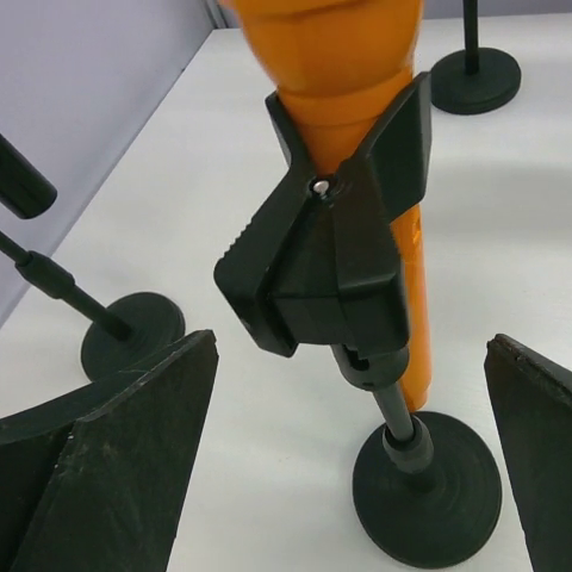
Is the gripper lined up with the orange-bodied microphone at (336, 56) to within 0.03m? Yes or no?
no
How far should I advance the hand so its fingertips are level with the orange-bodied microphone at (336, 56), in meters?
0.020m.
